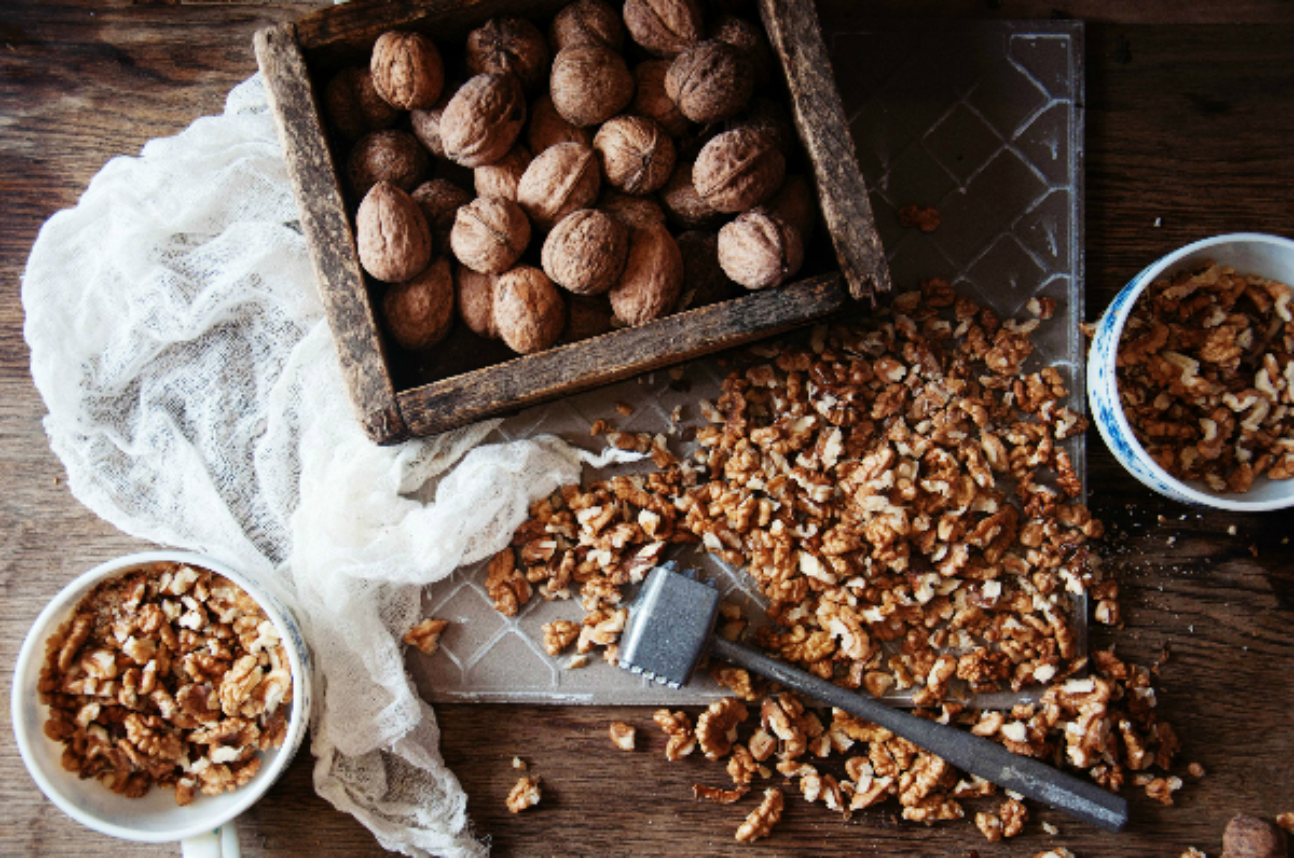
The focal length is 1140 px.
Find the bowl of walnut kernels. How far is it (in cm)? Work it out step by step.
Location: (160, 697)
Opposite edges: (42, 790), (281, 604)
Size in pixels = sqrt((281 - 42)^2 + (790 - 604)^2) = 303 px
Actual size: about 12.7 cm
Distance from the camera = focal length * actual size / size in pixels = 1140 * 12.7 / 303 = 47.8 cm
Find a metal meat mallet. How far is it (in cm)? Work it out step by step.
Location: (693, 634)
Opposite edges: (632, 609), (1124, 820)
Size in pixels = sqrt((1124 - 632)^2 + (820 - 609)^2) = 535 px
Actual size: about 22.2 cm
Distance from the camera = focal length * actual size / size in pixels = 1140 * 22.2 / 535 = 47.3 cm
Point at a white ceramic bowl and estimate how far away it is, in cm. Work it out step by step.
Location: (158, 800)
Opposite edges: (14, 703), (292, 755)
Size in pixels = sqrt((292 - 14)^2 + (755 - 703)^2) = 283 px
Actual size: about 11.6 cm
Distance from the camera = focal length * actual size / size in pixels = 1140 * 11.6 / 283 = 46.7 cm
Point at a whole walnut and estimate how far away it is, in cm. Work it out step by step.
Location: (391, 233)
Opposite edges: (380, 182), (402, 279)
Size in pixels = sqrt((402 - 380)^2 + (279 - 182)^2) = 99 px
Actual size: about 3.8 cm
Distance from the camera = focal length * actual size / size in pixels = 1140 * 3.8 / 99 = 43.8 cm
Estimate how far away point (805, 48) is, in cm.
44.5
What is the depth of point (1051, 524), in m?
0.501
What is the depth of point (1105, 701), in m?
0.491
